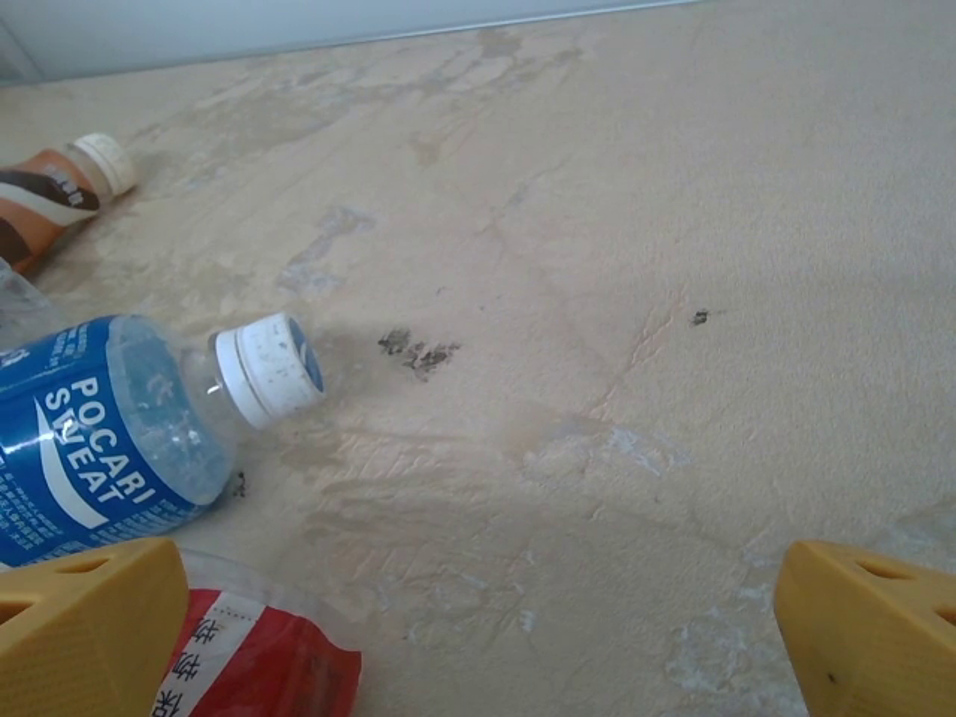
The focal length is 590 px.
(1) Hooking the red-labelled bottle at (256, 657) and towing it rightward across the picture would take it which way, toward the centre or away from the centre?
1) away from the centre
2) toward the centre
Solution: 2) toward the centre
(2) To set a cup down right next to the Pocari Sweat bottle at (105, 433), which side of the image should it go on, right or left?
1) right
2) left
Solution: 2) left
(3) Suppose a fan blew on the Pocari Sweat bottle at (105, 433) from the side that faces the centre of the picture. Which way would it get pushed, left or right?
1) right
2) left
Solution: 2) left
